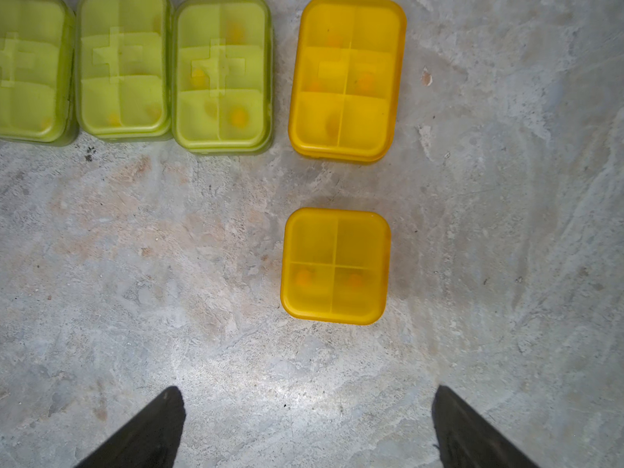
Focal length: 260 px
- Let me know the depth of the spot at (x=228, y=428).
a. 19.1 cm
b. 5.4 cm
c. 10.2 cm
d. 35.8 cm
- a
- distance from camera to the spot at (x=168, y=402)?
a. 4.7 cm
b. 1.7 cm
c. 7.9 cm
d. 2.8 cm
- c
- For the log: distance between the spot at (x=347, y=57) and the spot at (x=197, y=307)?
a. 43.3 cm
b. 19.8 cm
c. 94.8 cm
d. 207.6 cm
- b
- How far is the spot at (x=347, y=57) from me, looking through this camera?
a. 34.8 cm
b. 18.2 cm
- b
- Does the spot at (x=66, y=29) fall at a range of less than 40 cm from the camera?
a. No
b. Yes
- b
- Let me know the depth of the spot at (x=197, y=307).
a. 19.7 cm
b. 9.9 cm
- a
